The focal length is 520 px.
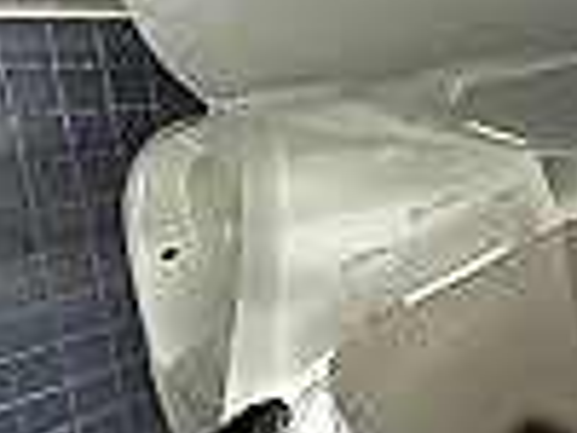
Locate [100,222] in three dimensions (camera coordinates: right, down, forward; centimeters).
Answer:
(-22.8, 0.7, 67.1)

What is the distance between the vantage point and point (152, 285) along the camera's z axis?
2.242 ft

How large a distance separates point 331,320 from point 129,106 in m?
0.479

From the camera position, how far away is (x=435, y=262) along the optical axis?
1.175ft

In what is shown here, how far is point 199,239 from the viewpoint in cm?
71.1

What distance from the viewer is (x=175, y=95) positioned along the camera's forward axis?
717 millimetres

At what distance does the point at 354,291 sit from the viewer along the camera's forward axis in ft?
1.059

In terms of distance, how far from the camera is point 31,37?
2.073ft

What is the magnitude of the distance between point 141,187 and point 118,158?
0.046 meters

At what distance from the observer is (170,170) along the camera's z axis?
690 mm

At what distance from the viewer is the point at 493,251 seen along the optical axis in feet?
1.281

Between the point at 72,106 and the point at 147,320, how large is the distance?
0.276 meters

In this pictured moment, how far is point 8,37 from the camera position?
62.1 cm

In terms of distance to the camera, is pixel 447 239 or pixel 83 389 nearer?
pixel 447 239

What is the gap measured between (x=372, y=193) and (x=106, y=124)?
0.451m

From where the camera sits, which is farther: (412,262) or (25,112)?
(25,112)

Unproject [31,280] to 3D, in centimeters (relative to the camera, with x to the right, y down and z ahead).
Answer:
(-29.2, 7.3, 63.6)

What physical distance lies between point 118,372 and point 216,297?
150mm

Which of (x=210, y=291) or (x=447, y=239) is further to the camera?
(x=210, y=291)

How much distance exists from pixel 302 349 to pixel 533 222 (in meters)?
0.243

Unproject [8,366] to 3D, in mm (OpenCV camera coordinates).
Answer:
(-313, 170, 628)
